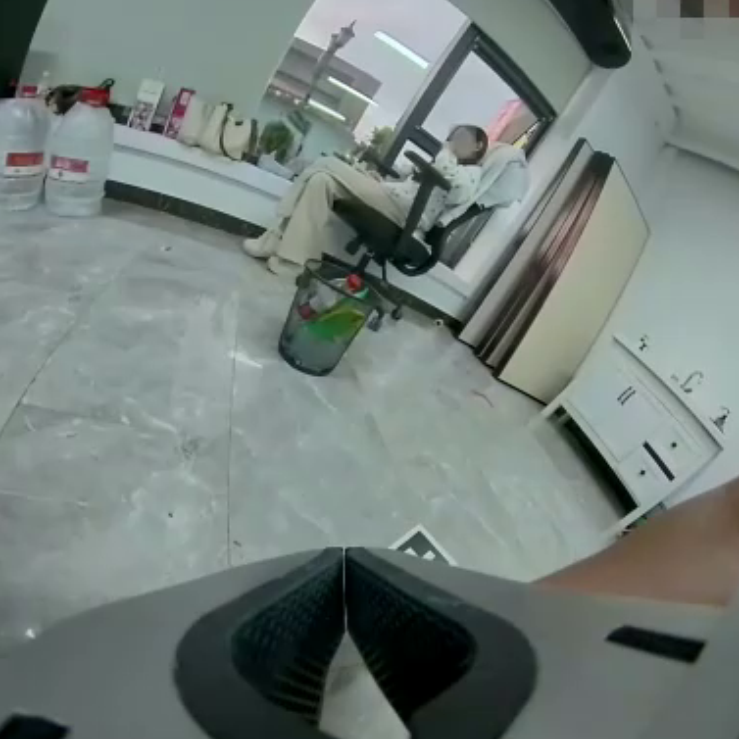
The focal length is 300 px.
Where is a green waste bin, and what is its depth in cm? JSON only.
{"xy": [334, 300], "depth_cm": 75.1}
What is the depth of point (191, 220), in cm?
149.7
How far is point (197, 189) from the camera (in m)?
1.382
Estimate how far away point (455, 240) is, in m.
2.231
